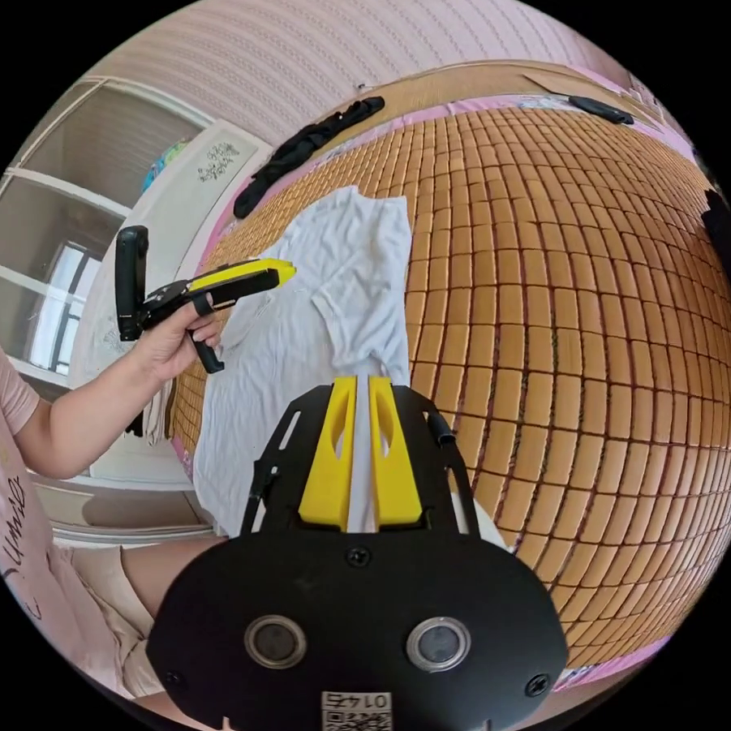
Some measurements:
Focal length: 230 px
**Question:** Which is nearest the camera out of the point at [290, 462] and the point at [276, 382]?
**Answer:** the point at [290, 462]

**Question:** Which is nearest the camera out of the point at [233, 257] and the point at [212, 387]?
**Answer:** the point at [212, 387]

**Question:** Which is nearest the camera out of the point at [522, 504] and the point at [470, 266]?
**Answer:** the point at [522, 504]

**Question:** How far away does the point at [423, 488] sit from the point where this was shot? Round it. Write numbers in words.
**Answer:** six centimetres

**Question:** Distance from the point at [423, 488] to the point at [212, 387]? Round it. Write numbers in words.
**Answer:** forty-six centimetres

